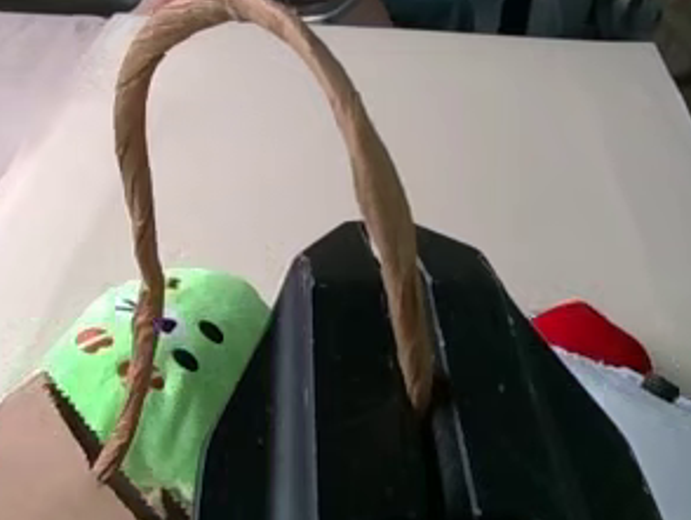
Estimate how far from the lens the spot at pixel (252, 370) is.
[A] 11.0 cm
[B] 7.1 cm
B

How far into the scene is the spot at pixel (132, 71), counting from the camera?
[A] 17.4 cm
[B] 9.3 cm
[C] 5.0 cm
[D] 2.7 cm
B

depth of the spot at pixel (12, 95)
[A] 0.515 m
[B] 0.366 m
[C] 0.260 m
A

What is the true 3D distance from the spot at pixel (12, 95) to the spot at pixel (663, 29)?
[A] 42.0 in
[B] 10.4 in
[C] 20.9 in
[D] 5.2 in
A

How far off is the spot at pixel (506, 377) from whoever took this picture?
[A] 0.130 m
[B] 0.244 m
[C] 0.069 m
C

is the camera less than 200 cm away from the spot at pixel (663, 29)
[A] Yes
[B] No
A

